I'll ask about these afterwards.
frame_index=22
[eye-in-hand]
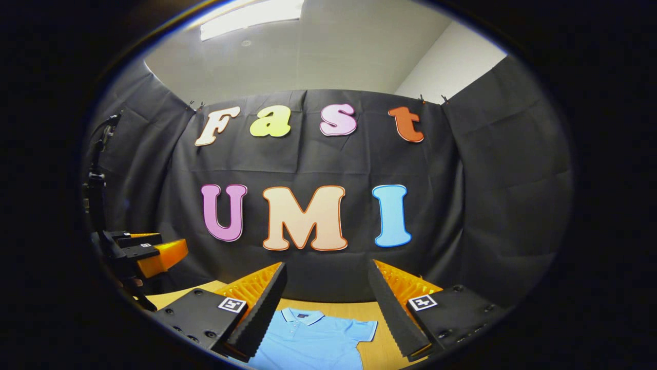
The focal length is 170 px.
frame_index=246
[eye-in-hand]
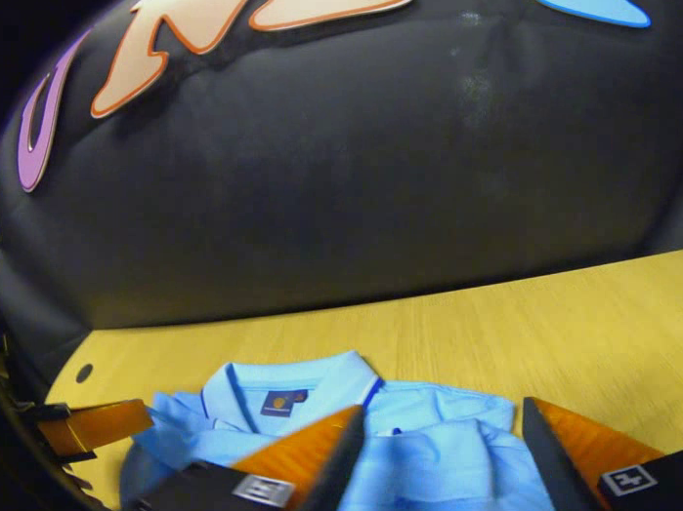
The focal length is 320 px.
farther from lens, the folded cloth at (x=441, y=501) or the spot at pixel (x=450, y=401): the spot at pixel (x=450, y=401)
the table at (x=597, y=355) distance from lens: 6.6in
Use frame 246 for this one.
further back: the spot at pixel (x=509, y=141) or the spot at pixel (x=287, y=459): the spot at pixel (x=509, y=141)
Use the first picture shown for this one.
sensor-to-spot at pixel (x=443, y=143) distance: 32.9in
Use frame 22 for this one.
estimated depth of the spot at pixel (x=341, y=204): 27.6in
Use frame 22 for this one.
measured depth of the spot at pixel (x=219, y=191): 24.7in
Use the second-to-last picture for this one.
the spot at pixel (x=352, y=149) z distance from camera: 31.3in
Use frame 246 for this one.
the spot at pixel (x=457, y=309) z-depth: 11.1in
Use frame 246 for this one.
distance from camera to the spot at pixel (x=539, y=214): 10.3in
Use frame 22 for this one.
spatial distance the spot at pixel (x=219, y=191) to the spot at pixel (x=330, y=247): 22.3in
